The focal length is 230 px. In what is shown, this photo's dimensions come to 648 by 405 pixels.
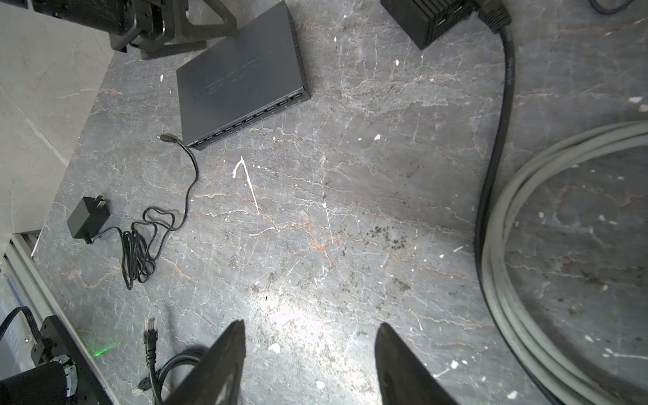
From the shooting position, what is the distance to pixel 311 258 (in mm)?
224

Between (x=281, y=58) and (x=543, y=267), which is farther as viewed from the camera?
(x=281, y=58)

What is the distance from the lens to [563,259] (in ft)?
0.521

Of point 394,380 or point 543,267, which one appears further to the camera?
point 543,267

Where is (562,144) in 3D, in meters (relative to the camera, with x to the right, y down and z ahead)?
(0.179, -0.039, 0.162)

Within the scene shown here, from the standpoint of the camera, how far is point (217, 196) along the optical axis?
27.6 cm

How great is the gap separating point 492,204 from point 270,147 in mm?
212

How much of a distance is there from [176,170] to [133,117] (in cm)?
13.7

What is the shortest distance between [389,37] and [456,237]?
0.186 metres

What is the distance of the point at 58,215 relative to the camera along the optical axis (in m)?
0.400

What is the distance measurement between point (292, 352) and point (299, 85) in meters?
0.244

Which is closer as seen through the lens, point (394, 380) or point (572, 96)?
point (394, 380)

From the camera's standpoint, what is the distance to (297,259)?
22.9cm

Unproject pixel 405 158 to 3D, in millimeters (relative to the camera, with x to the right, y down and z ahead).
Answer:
(85, -37, 204)

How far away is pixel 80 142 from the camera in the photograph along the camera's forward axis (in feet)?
1.323

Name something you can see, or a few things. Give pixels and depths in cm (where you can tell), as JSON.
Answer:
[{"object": "small black box", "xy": [421, 21], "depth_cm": 18.4}, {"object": "thin barrel plug", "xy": [166, 137], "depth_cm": 32.0}, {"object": "grey cable coil", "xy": [518, 280]}, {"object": "clear network plug", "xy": [151, 324]}, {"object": "power adapter", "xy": [86, 216], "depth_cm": 32.7}]

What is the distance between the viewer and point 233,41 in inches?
10.31

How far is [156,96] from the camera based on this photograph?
13.42 inches
